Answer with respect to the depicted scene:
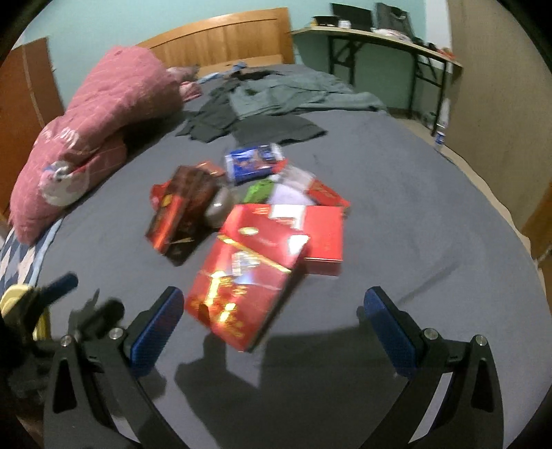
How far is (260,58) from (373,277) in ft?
5.058

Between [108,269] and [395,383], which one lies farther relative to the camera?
[108,269]

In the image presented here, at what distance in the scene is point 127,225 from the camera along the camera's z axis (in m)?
0.241

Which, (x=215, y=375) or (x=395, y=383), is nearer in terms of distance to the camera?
(x=395, y=383)

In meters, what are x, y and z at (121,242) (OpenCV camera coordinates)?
(-0.193, 0.017, 0.221)

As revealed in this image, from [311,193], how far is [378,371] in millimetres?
159

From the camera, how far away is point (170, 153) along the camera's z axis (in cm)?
36.5

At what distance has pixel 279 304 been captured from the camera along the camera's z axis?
0.152 m

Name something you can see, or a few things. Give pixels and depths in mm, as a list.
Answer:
- grey bed (431, 214): 184 mm
- blue packet (255, 162): 256 mm
- dark red-and-black box (179, 214): 175 mm

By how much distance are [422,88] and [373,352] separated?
210.8 cm

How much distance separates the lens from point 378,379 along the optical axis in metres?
0.101

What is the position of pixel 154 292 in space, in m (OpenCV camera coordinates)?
(-0.111, 0.059, 0.171)

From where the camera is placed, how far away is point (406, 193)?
210 millimetres

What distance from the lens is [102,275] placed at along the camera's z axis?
18.9 cm

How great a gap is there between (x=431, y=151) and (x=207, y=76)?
4.411 ft

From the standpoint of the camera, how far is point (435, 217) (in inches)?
7.14

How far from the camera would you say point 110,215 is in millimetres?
265

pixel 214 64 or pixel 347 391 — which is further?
pixel 214 64
